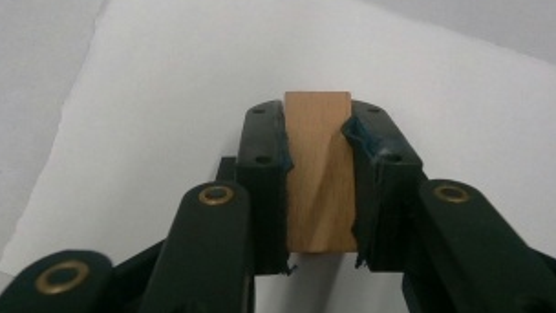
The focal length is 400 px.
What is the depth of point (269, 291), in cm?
10.2
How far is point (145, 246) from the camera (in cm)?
10.3
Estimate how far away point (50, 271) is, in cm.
6.2
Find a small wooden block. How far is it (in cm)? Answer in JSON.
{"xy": [320, 172], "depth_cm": 9.6}
